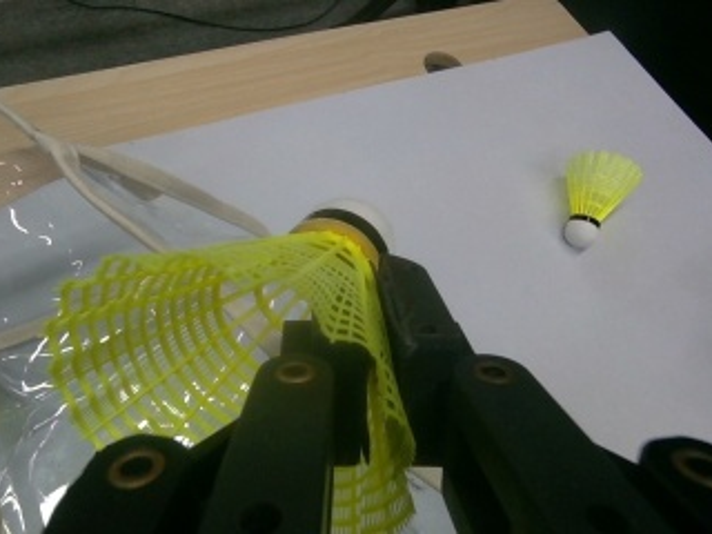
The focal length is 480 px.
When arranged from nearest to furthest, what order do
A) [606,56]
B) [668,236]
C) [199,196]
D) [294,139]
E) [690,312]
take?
[199,196]
[294,139]
[690,312]
[668,236]
[606,56]

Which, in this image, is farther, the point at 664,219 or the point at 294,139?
the point at 664,219

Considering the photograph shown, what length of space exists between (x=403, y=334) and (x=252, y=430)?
0.03 metres

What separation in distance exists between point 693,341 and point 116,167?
0.48m

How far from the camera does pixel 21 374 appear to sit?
27.6cm

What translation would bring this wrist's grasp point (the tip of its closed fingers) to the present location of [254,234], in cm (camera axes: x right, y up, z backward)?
(-7.1, 2.9, -21.4)

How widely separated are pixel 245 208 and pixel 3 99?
228mm

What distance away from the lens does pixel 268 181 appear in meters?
0.39

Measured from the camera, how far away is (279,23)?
147.8 centimetres

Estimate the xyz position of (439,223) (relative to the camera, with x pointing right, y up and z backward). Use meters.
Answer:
(0.071, 0.037, -0.424)

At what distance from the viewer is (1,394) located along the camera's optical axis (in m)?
0.27

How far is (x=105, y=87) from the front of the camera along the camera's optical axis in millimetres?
411

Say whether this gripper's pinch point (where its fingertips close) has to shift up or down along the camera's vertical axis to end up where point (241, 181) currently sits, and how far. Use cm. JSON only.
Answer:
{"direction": "up", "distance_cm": 7.6}

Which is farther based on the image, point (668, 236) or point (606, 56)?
point (606, 56)

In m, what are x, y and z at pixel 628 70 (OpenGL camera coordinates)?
(0.329, 0.239, -0.610)

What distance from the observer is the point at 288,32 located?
4.839 feet

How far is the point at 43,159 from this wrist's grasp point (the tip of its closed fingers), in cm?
21.9

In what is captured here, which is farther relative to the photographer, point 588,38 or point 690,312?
point 588,38

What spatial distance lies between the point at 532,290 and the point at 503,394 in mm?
376

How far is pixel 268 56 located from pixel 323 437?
49.2 cm

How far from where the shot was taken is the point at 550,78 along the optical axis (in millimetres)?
559

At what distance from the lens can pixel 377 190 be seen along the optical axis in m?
0.42

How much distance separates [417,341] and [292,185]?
0.33 m

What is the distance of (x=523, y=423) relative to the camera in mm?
63

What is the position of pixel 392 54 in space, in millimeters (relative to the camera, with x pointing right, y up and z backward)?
(40, 236, -537)

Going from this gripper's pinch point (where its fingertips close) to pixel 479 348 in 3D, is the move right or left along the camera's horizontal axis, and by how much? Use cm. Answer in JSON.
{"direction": "right", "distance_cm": 9.4}

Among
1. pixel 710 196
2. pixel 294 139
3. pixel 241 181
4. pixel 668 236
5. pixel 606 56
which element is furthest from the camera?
pixel 606 56
